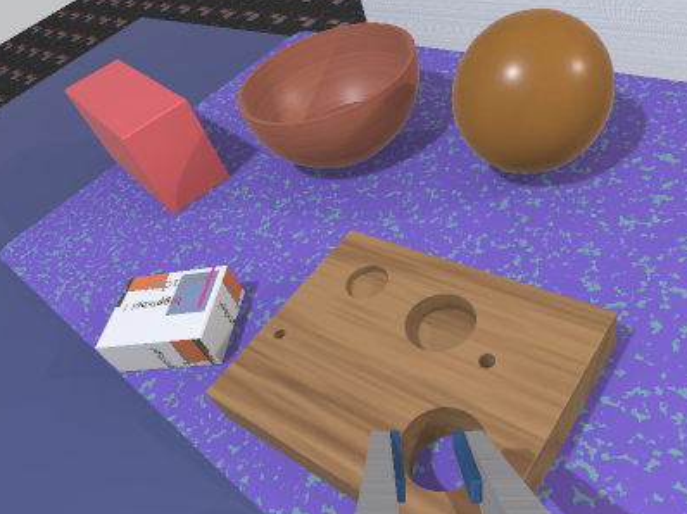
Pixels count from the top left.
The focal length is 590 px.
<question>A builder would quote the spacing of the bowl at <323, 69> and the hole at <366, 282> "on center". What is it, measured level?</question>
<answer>131 millimeters.</answer>
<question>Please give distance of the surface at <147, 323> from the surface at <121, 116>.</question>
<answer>131 millimeters.</answer>
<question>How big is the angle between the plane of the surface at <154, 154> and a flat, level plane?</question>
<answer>90°.</answer>
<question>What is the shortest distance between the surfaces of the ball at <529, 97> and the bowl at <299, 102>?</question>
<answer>26 millimeters.</answer>
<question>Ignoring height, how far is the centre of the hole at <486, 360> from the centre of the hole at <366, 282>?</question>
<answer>60 millimeters.</answer>
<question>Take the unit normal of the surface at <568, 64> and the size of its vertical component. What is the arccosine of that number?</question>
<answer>49°.</answer>
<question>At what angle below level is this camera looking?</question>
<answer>41°.</answer>
